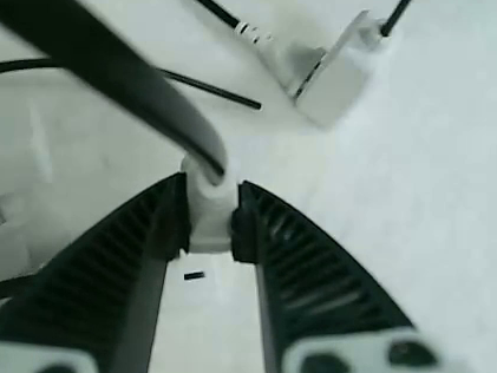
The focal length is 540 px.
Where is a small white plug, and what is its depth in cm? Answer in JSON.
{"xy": [208, 221], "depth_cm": 12.6}
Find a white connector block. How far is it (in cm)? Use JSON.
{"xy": [328, 76], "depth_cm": 20.2}
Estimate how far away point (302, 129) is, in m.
0.231
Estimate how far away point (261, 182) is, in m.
0.217
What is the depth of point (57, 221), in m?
0.197
